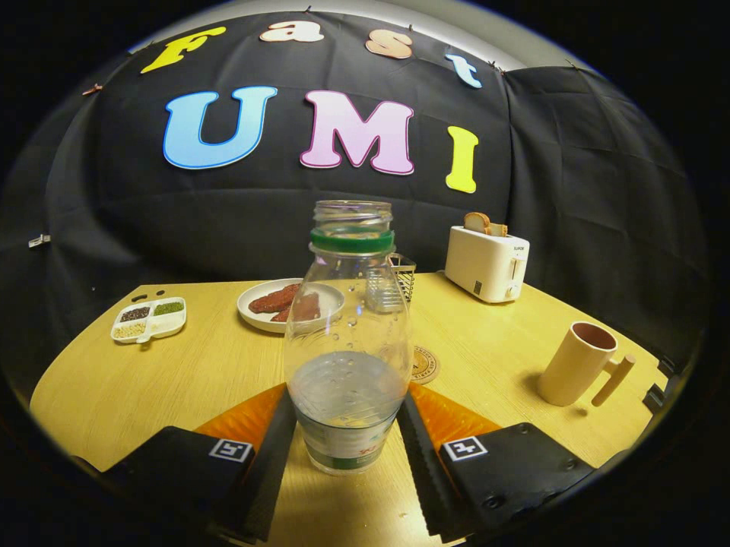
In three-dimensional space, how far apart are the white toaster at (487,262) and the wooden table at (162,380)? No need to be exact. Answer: Close to 65 cm.
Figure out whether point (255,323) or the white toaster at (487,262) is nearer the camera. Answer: Closer: point (255,323)
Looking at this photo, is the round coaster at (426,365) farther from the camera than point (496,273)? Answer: No.
